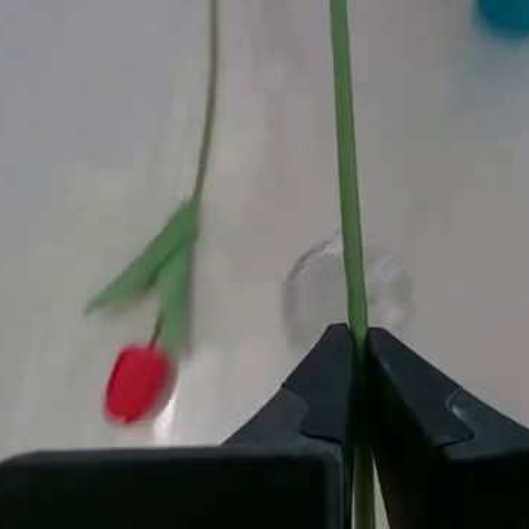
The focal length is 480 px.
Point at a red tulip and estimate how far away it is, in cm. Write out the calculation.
Position in the image: (138, 382)
Edges: (125, 421), (150, 346)
Apparent span = √((150 - 125)² + (421 - 346)²) = 79 px
True span ≈ 4.5 cm
Depth = focal length × true span / apparent span = 480 × 4.5 / 79 = 27.3 cm
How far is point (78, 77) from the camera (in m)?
0.36
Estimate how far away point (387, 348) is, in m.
0.09
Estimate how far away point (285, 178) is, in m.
0.34
